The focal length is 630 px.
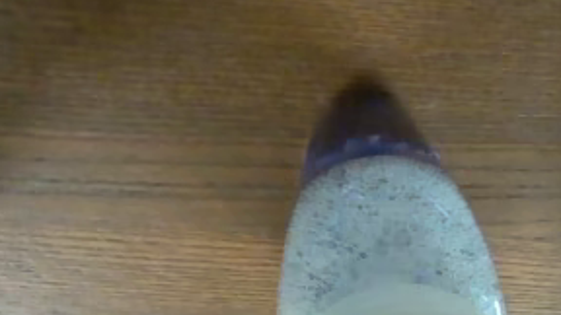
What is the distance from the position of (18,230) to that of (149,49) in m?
0.08

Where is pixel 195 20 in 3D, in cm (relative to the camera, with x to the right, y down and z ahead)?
(-2.5, -4.3, 21.4)

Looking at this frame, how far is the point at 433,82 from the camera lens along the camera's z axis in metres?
0.21

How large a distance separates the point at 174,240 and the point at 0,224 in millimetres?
58

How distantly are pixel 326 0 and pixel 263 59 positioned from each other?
28mm

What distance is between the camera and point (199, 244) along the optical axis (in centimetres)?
23.1

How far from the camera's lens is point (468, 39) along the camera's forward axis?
0.672 ft

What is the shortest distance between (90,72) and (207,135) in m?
0.04

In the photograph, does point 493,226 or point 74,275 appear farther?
point 74,275

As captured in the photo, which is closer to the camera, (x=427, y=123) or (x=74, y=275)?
(x=427, y=123)

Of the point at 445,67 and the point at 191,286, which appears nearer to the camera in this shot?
the point at 445,67

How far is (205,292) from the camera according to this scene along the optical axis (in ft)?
0.77

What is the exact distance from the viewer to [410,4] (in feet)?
0.67

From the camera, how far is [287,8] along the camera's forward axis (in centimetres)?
21.0

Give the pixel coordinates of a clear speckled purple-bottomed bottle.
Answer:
(380, 265)

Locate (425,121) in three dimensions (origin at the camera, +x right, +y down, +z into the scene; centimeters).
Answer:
(5.0, -1.2, 21.3)

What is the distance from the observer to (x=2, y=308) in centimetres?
24.4

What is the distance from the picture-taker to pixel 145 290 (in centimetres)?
23.7
